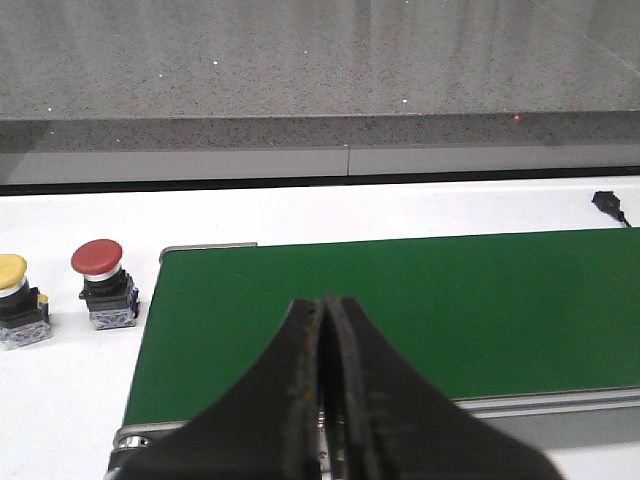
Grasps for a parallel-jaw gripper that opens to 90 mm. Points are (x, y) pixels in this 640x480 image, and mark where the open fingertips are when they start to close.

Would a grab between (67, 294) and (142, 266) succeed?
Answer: Yes

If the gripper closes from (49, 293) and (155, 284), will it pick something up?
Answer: Yes

